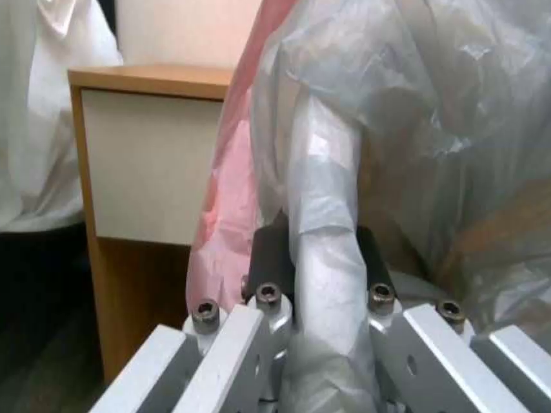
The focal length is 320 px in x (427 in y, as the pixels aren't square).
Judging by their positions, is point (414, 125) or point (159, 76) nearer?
point (414, 125)

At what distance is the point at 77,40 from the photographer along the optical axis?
0.51 meters

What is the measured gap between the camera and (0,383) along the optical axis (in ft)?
1.76

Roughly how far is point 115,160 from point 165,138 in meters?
0.07

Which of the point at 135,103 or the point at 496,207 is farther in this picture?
the point at 135,103

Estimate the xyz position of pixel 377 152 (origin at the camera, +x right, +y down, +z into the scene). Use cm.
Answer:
(4.1, -1.6, 12.6)

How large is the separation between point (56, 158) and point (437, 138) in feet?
1.55

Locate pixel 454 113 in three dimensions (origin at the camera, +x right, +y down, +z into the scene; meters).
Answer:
(0.068, -0.027, 0.119)

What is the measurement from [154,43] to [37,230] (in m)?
0.39

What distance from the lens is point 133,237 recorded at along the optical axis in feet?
1.40

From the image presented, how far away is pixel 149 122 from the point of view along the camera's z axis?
0.38m

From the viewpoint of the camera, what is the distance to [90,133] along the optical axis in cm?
38.8

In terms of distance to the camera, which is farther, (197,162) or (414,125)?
(197,162)

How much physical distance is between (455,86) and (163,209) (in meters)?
0.37

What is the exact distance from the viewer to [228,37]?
0.66 m

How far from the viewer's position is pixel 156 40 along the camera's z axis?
668 mm

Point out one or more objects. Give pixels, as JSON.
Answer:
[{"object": "grey film", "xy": [326, 254]}]

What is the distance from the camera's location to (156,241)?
0.42 metres
